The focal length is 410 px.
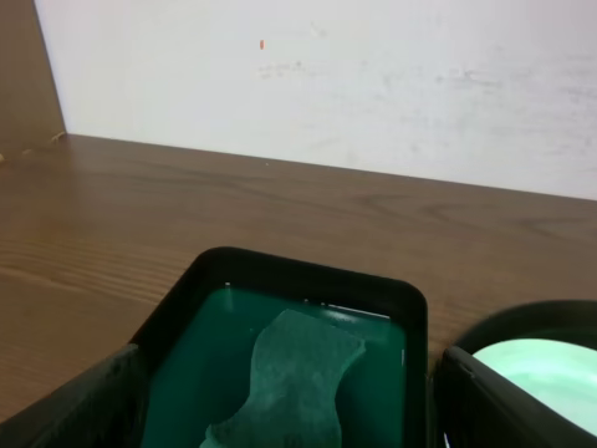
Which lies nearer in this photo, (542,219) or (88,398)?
(88,398)

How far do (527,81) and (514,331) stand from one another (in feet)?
1.083

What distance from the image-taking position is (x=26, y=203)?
1.576 ft

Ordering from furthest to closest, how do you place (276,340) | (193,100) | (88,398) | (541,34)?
1. (193,100)
2. (541,34)
3. (276,340)
4. (88,398)

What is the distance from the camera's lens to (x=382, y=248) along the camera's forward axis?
0.436m

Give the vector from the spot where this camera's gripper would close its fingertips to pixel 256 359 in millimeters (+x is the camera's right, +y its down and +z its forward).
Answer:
(-26, 57, 177)

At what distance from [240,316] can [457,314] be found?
188 mm

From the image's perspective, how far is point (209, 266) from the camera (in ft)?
1.145

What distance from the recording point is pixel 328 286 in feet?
1.122

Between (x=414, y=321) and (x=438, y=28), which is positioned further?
(x=438, y=28)

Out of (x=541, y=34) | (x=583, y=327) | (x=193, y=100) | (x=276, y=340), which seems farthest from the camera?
(x=193, y=100)

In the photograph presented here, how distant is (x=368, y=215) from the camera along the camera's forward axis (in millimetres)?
491

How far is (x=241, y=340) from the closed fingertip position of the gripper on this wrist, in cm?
23.1

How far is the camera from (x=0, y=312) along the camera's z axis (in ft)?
1.074

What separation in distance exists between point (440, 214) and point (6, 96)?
0.614 meters

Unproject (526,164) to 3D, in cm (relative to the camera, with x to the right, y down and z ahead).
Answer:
(30.8, -8.0, 54.7)

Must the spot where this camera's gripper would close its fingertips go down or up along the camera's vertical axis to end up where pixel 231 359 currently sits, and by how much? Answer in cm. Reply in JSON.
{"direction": "down", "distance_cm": 6.6}

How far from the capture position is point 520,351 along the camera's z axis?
11.43 inches

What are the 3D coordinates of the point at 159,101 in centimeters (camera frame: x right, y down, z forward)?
(-21.1, -18.6, 61.0)

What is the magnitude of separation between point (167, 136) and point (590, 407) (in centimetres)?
60.8

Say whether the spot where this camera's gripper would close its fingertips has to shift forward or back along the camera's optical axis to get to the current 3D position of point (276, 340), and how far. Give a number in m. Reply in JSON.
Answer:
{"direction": "forward", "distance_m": 0.186}

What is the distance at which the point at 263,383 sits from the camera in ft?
0.835

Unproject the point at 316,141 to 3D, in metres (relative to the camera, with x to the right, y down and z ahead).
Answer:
(0.026, -0.120, 0.591)

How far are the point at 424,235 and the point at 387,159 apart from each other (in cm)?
16.4

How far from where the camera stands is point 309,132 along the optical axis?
23.07 inches
